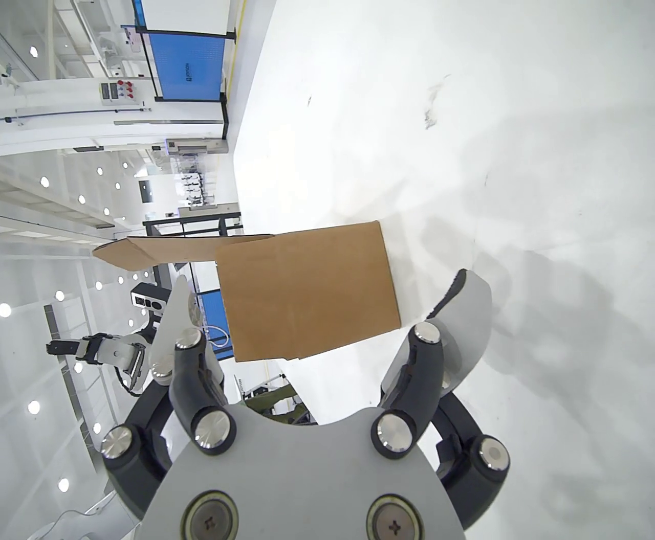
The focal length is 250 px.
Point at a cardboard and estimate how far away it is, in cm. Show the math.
Location: (305, 293)
Opposite edges: (243, 236), (251, 360)
Size in the image = sqrt((251 - 243)^2 + (360 - 236)^2) = 124 px
Physical size: about 7.9 cm
Distance = focal length * physical size / size in the image = 250 * 7.9 / 124 = 15.9 cm
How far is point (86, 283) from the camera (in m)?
4.372
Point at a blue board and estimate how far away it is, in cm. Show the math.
Location: (190, 62)
Opposite edges: (156, 66), (221, 68)
Size in the image = sqrt((221 - 156)^2 + (68 - 66)^2) = 65 px
Physical size: about 72.6 cm
Distance = focal length * physical size / size in the image = 250 * 72.6 / 65 = 279.2 cm
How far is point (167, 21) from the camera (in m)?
2.184
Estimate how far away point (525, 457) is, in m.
0.102
